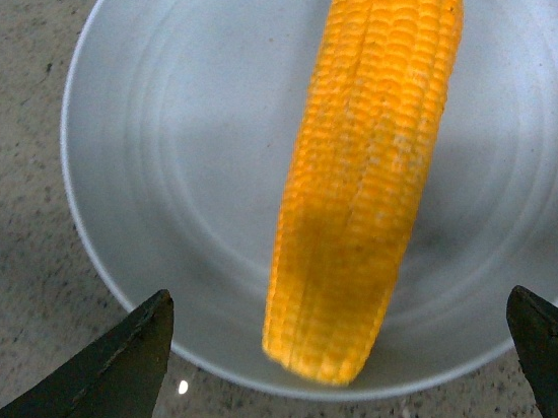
- hand lined up w/ the corn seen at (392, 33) to within 3 cm? True or false?
= false
- Where along the depth axis is the corn, counting from the camera? [cm] Digits only.
= 13.0
- Next target the bowl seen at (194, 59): what gripper-frame move gets the fingertips there? [cm]
= 6.0 to the left, 3.6 up and 12.0 forward
